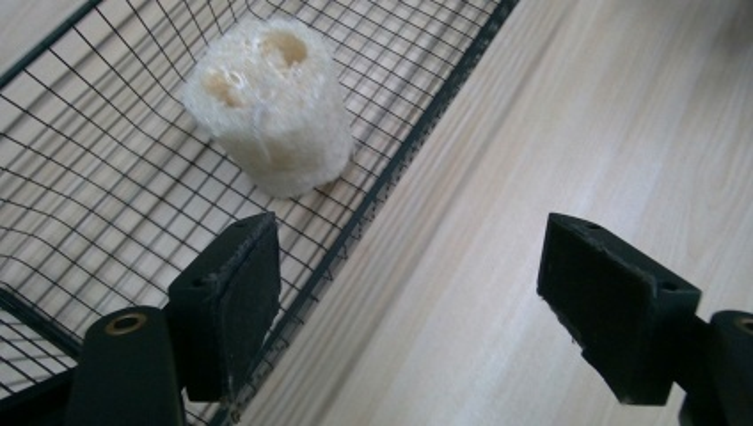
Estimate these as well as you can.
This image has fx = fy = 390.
**Would you be wrong to say the loofah sponge is in neither the centre nor the left of the picture?**
yes

**To protect a centred gripper from the basket at [123, 190], on which side should a bumper pad go, left or right?**
left

**Which way should the wrist camera pan, left or right, to push the basket at [123, 190] out of the image soonest?**
right

